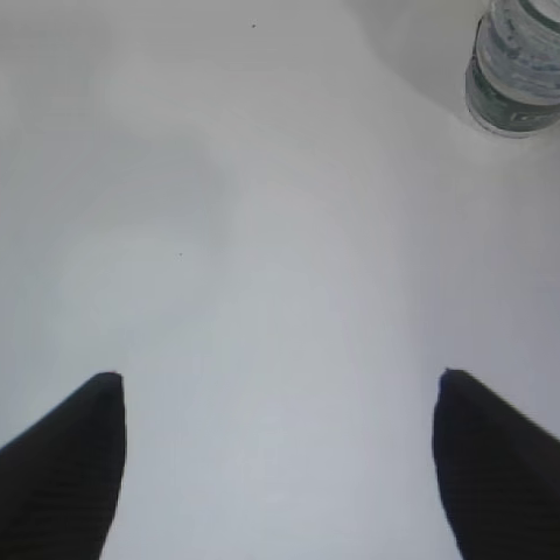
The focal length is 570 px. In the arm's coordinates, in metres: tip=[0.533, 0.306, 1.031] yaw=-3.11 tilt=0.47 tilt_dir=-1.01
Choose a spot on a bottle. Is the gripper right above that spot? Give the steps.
Bottle: at (543, 51)
Going straight down, the gripper lands at: (373, 325)
Gap right in the image ~ 0.077 m
Gap up in the image ~ 0.119 m
Image right, in the arm's axes = (cos(yaw), sin(yaw)) = (cos(-3.11), sin(-3.11)) = (-1.000, -0.032)
Image up, in the arm's axes = (-sin(yaw), cos(yaw)) = (0.032, -1.000)
Move = gap right * image right + gap up * image up = 0.077 * (-1.000, -0.032) + 0.119 * (0.032, -1.000) = (-0.073, -0.121) m
Goal = tip + move = (0.533, 0.306) + (-0.073, -0.121) = (0.460, 0.185) m
Distance to move = sqrt((-0.073)**2 + (-0.121)**2) = 0.141 m
Lined up (within 0.02 m)? 0.141 >= 0.02, so no
